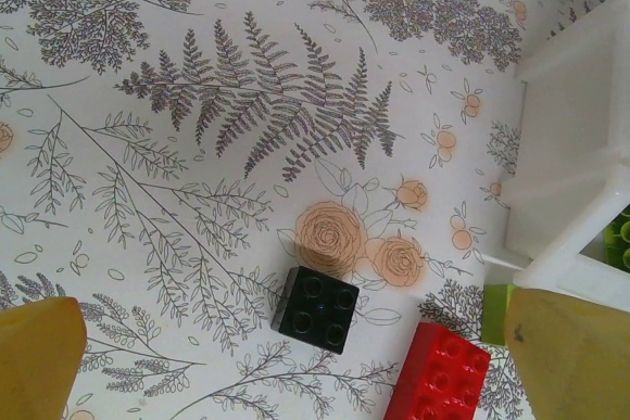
If the small black square brick at [315, 310] were pushed sideways until it fit snugly against the lime-green brick at [498, 294], which way would it travel in the photo, right or left? Format: JSON

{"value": "right"}

To push the lime-green brick at [498, 294] off the farther of the photo's left and right edges, which side of it do I poke, left or right? Format: JSON

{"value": "right"}

